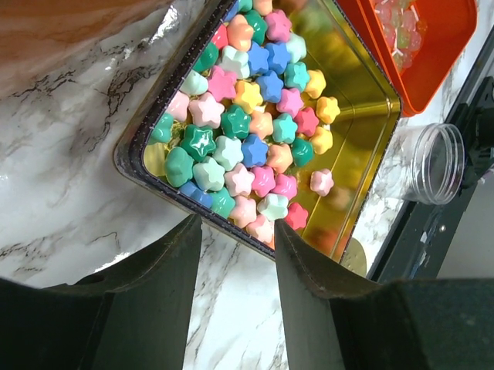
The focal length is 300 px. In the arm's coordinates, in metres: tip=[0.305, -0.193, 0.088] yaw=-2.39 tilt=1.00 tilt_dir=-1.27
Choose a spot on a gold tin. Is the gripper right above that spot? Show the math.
Gold tin: at (363, 129)
Where the gripper would land: (217, 222)
Offset right in the picture: about 0.167 m
Offset up in the picture: about 0.071 m
Picture right, in the arm's axes = (cos(yaw), sin(yaw)) = (cos(-2.39), sin(-2.39)) = (-0.731, -0.683)
Picture up, in the arm's axes = (-sin(yaw), cos(yaw)) = (0.683, -0.731)
Move = offset right * picture right + offset up * picture up = 0.167 * (-0.731, -0.683) + 0.071 * (0.683, -0.731) = (-0.074, -0.166) m
New position = tip + move = (0.305, -0.193) + (-0.074, -0.166) = (0.231, -0.359) m
Distance to move = sqrt((-0.074)^2 + (-0.166)^2) = 0.182 m
Lined up (within 0.02 m)? 0.182 >= 0.02, so no
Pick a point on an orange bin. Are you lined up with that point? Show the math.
Orange bin: at (450, 18)
Where the gripper would land: (217, 222)
Offset right in the picture: about 0.311 m
Offset up in the picture: about 0.211 m
Picture right, in the arm's axes = (cos(yaw), sin(yaw)) = (cos(-2.39), sin(-2.39)) = (-0.731, -0.683)
Picture up, in the arm's axes = (-sin(yaw), cos(yaw)) = (0.683, -0.731)
Move = offset right * picture right + offset up * picture up = 0.311 * (-0.731, -0.683) + 0.211 * (0.683, -0.731) = (-0.083, -0.367) m
New position = tip + move = (0.305, -0.193) + (-0.083, -0.367) = (0.222, -0.560) m
Distance to move = sqrt((-0.083)^2 + (-0.367)^2) = 0.376 m
Lined up (within 0.02 m)? 0.376 >= 0.02, so no
